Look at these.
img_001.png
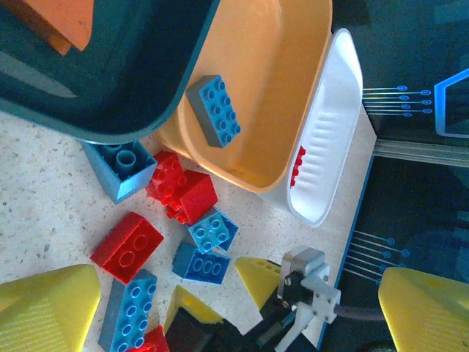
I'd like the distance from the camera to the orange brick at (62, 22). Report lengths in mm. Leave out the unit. 150
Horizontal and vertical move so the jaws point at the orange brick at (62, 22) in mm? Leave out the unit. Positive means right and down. -95, -77
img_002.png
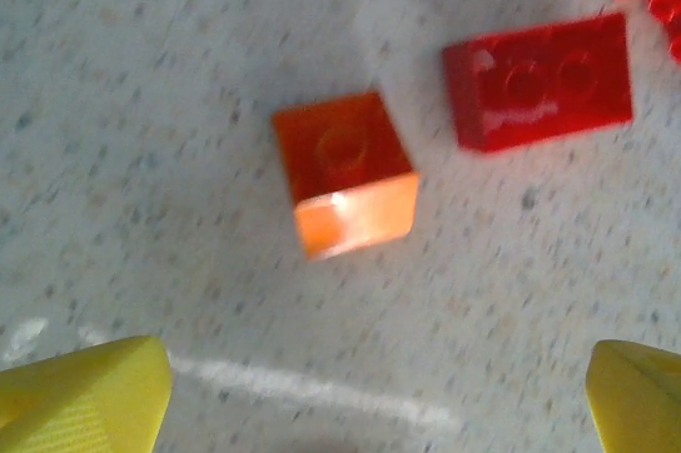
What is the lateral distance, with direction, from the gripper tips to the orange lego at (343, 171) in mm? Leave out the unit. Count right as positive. -9
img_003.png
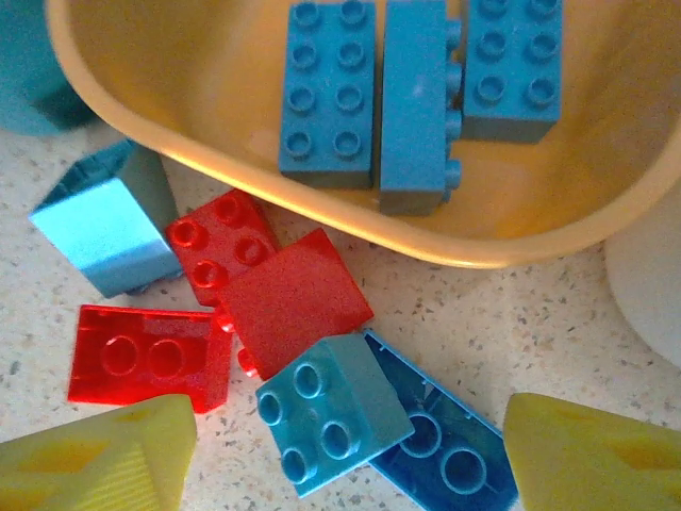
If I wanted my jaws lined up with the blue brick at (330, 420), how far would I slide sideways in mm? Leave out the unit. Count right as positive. -4
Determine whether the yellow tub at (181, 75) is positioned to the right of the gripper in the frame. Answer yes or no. No.
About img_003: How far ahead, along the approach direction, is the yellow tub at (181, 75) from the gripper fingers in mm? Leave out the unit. 101
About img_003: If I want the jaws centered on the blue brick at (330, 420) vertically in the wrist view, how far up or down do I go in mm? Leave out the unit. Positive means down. 11
